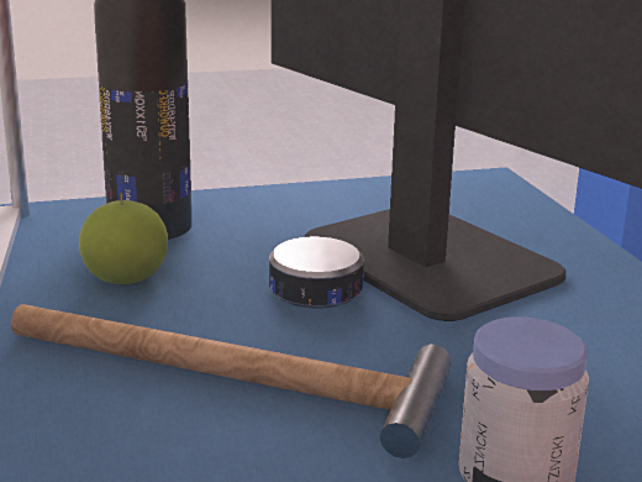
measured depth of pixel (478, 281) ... 85.8 centimetres
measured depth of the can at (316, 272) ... 80.9 centimetres
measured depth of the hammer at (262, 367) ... 69.2 centimetres
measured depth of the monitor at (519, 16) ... 75.7 centimetres
